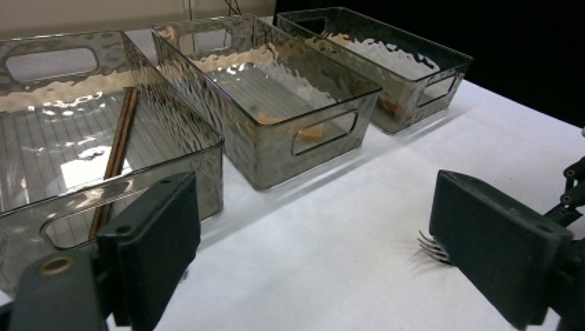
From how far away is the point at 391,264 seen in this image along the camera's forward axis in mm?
242

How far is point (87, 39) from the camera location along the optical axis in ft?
1.11

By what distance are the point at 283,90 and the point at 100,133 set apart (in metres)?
0.24

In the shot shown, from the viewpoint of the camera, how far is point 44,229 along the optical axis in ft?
0.55

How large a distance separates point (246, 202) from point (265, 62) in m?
0.27

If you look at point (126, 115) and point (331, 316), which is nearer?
point (331, 316)

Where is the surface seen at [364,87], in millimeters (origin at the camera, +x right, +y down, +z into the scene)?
(78, -85, 324)

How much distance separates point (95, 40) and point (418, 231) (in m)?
0.41

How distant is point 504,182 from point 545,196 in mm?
43

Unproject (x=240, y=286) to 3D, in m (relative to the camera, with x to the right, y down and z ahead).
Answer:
(-0.037, 0.087, 0.215)

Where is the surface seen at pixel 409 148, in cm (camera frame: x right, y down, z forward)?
(14.3, -2.2, 36.6)

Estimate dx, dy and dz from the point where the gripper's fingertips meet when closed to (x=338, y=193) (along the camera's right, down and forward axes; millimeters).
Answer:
(36, 20, 182)

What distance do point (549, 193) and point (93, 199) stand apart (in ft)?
1.42

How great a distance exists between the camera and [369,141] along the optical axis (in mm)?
369

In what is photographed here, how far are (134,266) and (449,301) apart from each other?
9.19 inches

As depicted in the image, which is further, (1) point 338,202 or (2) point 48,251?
(1) point 338,202

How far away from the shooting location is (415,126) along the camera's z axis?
1.337 feet

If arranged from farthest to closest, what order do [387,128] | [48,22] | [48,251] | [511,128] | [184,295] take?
[48,22] → [511,128] → [387,128] → [184,295] → [48,251]

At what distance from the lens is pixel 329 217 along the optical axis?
0.893 feet

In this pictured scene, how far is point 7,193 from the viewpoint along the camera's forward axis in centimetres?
25.1

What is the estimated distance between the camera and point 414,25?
759 mm

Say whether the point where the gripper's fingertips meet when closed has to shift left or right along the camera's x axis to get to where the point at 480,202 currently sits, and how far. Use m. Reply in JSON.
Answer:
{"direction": "right", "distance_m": 0.039}

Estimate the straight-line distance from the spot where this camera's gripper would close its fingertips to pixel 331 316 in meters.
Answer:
0.13

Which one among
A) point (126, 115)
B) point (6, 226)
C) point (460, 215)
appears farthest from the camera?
point (126, 115)

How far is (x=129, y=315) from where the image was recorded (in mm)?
66

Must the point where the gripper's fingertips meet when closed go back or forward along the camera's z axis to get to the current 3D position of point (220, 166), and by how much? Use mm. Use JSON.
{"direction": "forward", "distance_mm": 113}
